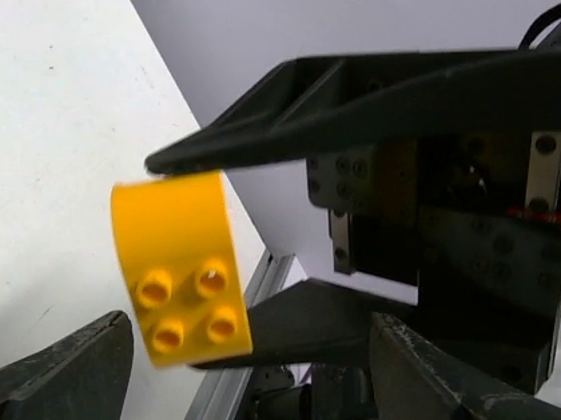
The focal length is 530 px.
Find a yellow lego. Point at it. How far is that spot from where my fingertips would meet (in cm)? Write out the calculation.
Where the fingertips would meet: at (248, 324), depth ≈ 14.9 cm
Yellow lego: at (168, 223), depth ≈ 14.4 cm
Forward = object depth - fingertip depth = 14.4 - 14.9 = -0.5 cm
Right of the fingertips ≈ -2.2 cm
Down from the fingertips ≈ -2.8 cm
Distance = sqrt(forward^2 + right^2 + down^2) = sqrt((-0.5)^2 + (-2.2)^2 + (-2.8)^2) = 3.6 cm
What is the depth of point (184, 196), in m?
0.147
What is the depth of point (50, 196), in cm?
39.3
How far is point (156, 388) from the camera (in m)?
0.438
